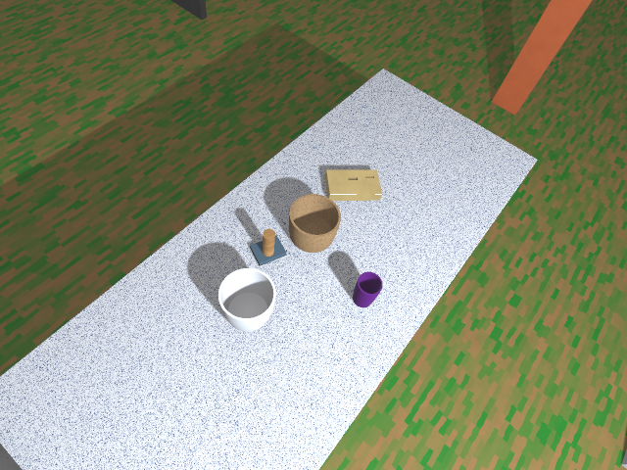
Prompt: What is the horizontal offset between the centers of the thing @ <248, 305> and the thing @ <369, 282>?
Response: ~23 centimeters

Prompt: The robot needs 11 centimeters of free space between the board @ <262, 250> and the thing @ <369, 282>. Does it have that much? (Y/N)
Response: Y

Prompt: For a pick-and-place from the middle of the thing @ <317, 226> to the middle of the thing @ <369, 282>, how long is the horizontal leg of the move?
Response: ~18 centimeters

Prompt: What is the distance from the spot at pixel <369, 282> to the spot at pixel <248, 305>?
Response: ~24 centimeters

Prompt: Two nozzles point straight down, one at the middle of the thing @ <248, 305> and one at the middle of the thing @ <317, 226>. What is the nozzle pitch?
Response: ~22 centimeters

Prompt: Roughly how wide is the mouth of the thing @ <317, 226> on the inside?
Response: ~10 centimeters

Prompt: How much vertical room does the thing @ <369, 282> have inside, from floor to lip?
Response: ~7 centimeters

